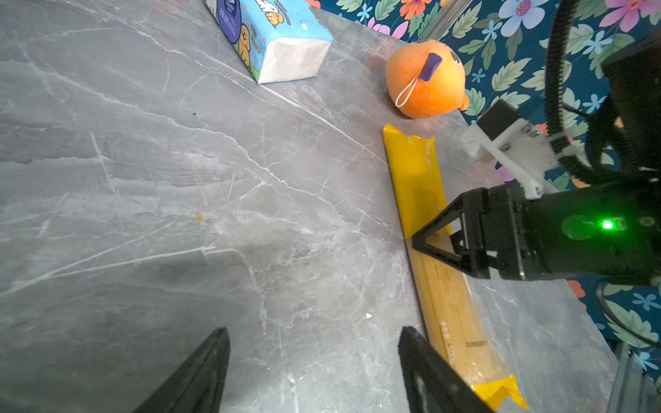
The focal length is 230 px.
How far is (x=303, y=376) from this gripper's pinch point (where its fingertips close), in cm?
9.5

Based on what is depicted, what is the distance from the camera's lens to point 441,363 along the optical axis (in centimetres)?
7.0

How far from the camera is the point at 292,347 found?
0.560 ft

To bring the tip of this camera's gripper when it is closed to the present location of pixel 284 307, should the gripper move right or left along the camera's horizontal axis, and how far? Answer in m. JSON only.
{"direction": "left", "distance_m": 0.025}

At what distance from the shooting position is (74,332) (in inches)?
4.94

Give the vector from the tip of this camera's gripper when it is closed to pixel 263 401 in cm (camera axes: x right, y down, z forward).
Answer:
(-3.4, 6.6, 5.6)

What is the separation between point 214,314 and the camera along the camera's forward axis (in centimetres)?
15.7

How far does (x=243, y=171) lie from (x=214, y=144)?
0.113 ft

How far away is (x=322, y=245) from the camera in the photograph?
218mm

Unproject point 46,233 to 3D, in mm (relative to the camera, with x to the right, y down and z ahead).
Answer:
(-161, 14, 137)

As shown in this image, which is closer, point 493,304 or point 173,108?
point 173,108

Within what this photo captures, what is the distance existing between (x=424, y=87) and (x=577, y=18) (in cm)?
37.1

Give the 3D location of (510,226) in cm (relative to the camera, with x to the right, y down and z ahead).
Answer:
(14.2, 1.2, 16.9)

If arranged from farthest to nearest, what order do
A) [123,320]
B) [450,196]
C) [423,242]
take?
[450,196] > [423,242] > [123,320]

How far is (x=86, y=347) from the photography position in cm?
12.5

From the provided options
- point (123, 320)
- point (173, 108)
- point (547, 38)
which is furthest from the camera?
point (547, 38)

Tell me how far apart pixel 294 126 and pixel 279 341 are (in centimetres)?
20.6

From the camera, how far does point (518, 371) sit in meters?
0.265

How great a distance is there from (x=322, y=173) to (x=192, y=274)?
15.4 cm

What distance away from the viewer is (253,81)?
26.8cm

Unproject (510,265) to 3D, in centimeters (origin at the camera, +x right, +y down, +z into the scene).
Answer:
(14.1, 3.8, 16.7)

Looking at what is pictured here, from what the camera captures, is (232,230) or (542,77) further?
(542,77)

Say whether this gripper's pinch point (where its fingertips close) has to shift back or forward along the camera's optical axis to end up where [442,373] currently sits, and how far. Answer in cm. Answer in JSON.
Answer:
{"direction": "back", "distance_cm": 2.7}

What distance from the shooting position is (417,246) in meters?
0.243

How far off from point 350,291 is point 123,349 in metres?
0.162

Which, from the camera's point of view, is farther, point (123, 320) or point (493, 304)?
point (493, 304)

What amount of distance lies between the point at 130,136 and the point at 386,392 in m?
0.281
